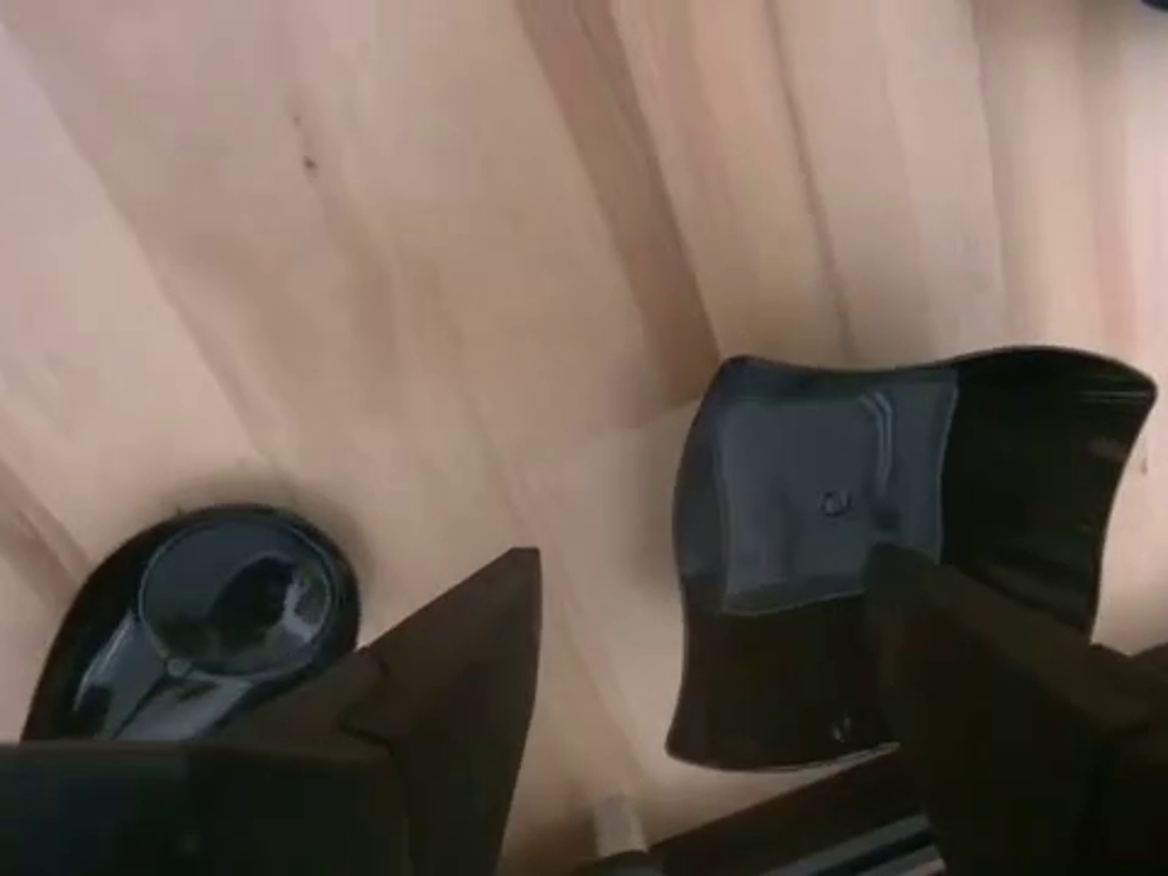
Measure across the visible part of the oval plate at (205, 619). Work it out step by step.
True size ≈ 6.9 cm
Edge pixels: (30, 716), (333, 545)
Size in pixels = √((333 − 30)² + (716 − 545)²) = 348 px
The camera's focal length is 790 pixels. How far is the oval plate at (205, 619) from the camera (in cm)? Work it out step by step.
Depth = focal length × true size / size in pixels = 790 × 6.9 / 348 = 15.7 cm
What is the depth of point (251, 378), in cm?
14.8
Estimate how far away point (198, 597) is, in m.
0.154
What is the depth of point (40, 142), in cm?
12.8
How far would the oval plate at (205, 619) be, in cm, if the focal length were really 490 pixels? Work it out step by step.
Depth = focal length × true size / size in pixels = 490 × 6.9 / 348 = 9.7 cm
